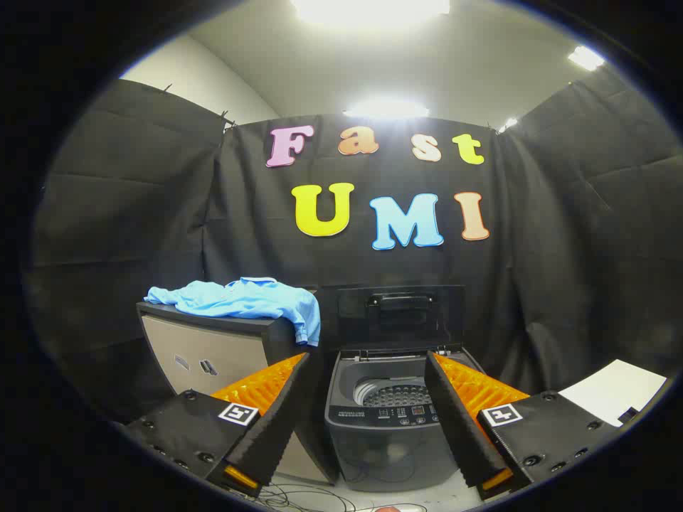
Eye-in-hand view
Operator: Would you say pixel <462, 251> sits under 0.8 m away from the camera? Yes or no?
Robot: no
Operator: Looking at this photo, what's the depth of pixel <365, 240> in m? Roughly is fine. Reply in plain English.
Robot: 1.13 m from the camera.
Operator: Give me the range from the camera to pixel <205, 271>. I need it in m. Roughly is fine. Reply in plain English.
Robot: The camera is 1.02 m from pixel <205, 271>.
Operator: nearer the camera? pixel <321, 98> or pixel <410, 386>
Reply in plain English.
Robot: Pixel <410, 386>, by the look of it.
Operator: closest to cam between pixel <339, 103> and pixel <510, 365>? Reply in plain English.
Robot: Pixel <510, 365> is nearer.
Operator: How far are pixel <339, 103> and pixel <510, 365> from each other in m? Roughly is fine. Reply in plain English.
Robot: I'd say 3.01 m.
Operator: Let me check the distance from pixel <462, 251> to pixel <205, 271>. I need it in m. Roughly is fine. Reply in plain English.
Robot: The distance is about 1.27 m.
